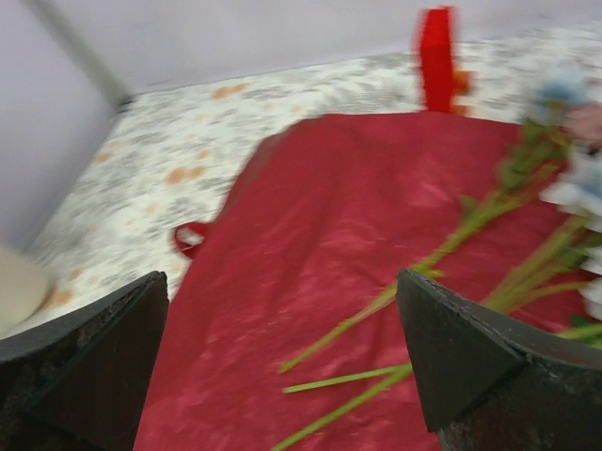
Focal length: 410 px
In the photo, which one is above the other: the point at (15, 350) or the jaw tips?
The jaw tips appear above the point at (15, 350) in the photo.

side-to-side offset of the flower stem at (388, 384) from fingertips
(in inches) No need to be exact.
4 inches to the right, roughly.

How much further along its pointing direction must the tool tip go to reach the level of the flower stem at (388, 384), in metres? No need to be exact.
0.04 metres ahead.

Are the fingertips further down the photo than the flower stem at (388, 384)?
No.

